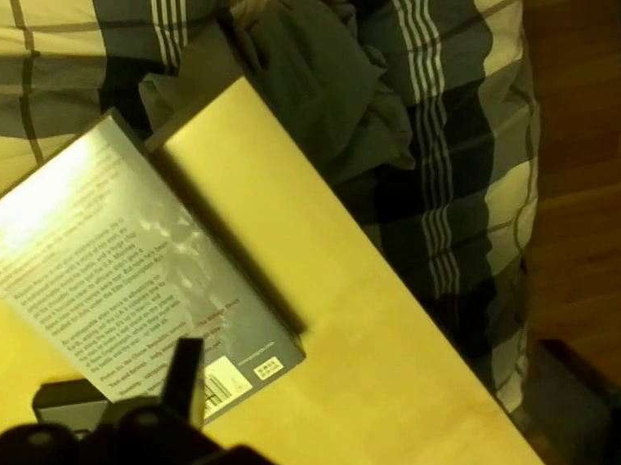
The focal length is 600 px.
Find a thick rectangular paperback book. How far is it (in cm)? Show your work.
Position in the image: (90, 250)
Opposite edges: (60, 351), (208, 233)
Apparent size = sqrt((208 - 60)^2 + (351 - 233)^2) = 189 px
Actual size: about 10.4 cm
Depth = focal length * actual size / apparent size = 600 * 10.4 / 189 = 33.0 cm
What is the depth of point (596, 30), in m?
1.289
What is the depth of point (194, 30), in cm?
67.0
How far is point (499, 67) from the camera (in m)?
0.714
